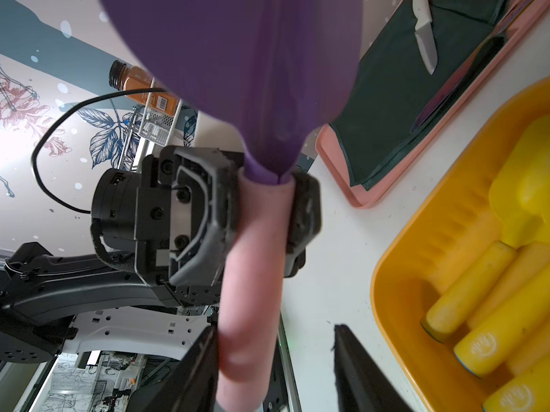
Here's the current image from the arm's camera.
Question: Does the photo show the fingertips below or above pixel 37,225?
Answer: Below

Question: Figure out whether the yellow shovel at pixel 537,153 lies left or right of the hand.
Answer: Right

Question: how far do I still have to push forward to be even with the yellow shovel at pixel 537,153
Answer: 0.116 meters

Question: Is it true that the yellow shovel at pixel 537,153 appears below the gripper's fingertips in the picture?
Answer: No

